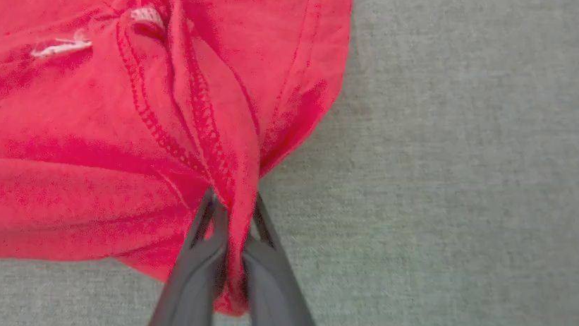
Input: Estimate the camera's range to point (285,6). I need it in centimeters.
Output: roughly 13.9cm
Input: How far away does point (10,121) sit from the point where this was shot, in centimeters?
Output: roughly 11.9cm
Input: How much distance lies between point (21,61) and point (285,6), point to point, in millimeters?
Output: roughly 110mm
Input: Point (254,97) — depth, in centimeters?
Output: roughly 12.5cm
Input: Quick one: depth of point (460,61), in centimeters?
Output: roughly 14.4cm
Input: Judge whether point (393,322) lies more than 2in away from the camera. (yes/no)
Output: yes
